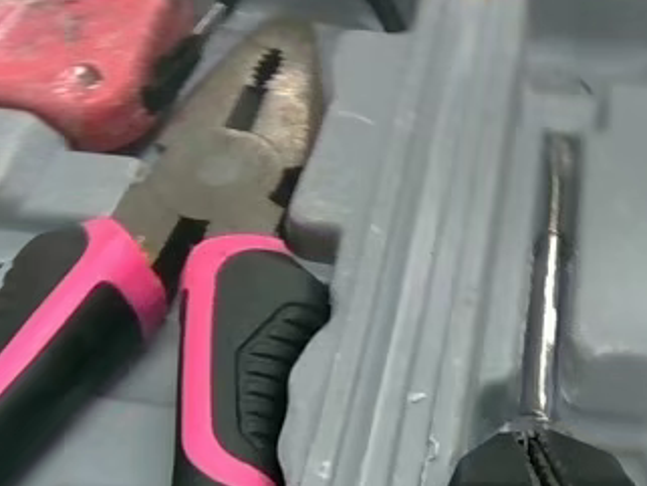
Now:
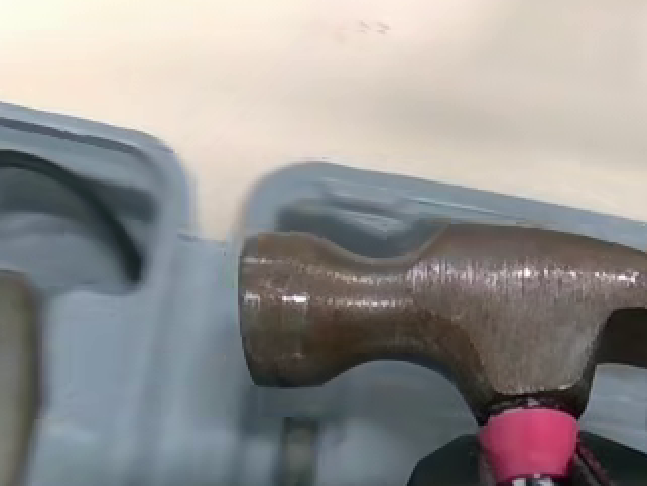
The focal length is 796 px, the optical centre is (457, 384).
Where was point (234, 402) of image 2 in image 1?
[502, 97]
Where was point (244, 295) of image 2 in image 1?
moved
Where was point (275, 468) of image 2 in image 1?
[544, 148]
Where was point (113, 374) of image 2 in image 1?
[390, 83]
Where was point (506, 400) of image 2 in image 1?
moved
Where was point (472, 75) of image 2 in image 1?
out of view
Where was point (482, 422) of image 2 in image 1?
on the gripper
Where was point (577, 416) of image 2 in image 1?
on the gripper
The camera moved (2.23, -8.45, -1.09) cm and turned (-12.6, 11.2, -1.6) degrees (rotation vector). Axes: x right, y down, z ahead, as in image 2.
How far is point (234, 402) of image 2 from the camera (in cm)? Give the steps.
Same point in image 1: (502, 97)
Lens distortion: small
Without the rotation = (502, 97) rotated by (12.6, -11.2, 1.6) degrees = (353, -126)
Disparity in y = -126 - 402 = -528 px
Pixels from centre = -126 - 384 = -510 px
Depth = (focal length · move down - pixels from centre · move ahead) / disparity = (796 · (-8.45) - (-510) · (-1.09)) / (-528) = (-6726.2 - 555.9) / (-528) = -7282.1 / (-528) = 13.8 cm
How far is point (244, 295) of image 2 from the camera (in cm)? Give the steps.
Same point in image 1: it moved, so can't triangulate
Depth ≈ 9.4 cm
